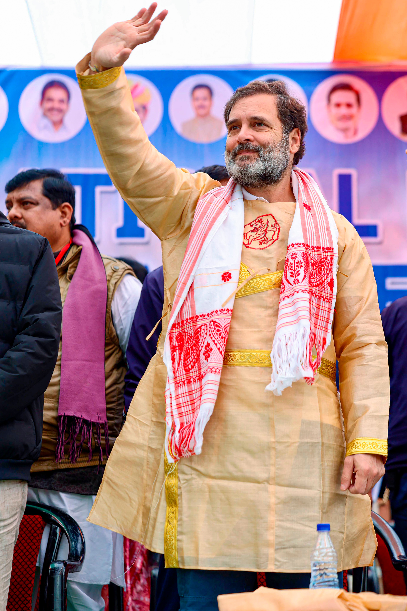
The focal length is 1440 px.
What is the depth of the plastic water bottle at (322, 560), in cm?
293.7
